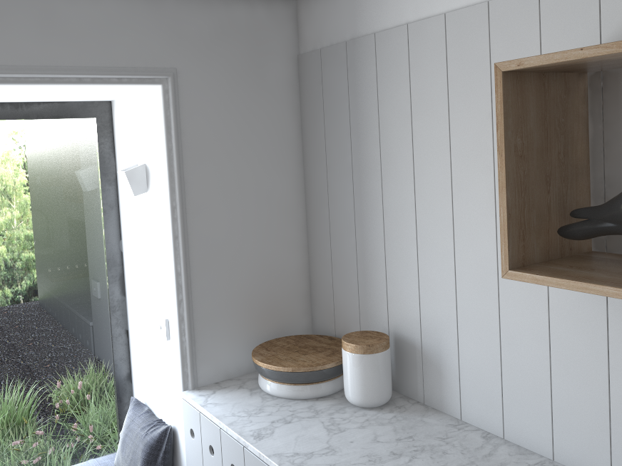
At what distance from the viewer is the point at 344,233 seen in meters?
2.30

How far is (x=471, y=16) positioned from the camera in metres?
1.70

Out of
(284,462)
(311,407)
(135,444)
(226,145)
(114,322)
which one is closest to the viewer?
(284,462)

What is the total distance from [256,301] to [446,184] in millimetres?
897

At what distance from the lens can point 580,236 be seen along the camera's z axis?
1.36 metres

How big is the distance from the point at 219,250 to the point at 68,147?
81 cm

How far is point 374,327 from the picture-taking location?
222cm

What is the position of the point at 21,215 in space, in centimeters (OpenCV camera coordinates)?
(-114, -7, 244)

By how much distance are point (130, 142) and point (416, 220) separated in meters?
1.18

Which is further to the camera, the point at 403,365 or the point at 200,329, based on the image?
the point at 200,329

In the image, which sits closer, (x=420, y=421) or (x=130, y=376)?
(x=420, y=421)

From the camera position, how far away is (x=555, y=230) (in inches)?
56.2

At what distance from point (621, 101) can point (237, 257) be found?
138 centimetres

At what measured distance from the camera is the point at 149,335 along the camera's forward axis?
98.3 inches

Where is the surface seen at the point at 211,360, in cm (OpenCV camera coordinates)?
(-36, 46, 231)

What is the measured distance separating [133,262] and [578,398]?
1704 millimetres

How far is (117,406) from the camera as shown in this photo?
8.96 feet

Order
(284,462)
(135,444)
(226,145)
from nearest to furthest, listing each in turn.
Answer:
(284,462)
(226,145)
(135,444)

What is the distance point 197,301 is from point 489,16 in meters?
1.34

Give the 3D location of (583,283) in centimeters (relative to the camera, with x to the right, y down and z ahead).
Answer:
(51, 9, 121)

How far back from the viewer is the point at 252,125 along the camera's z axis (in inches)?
91.1

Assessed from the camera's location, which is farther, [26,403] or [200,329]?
[26,403]

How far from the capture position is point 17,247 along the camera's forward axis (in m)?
2.44
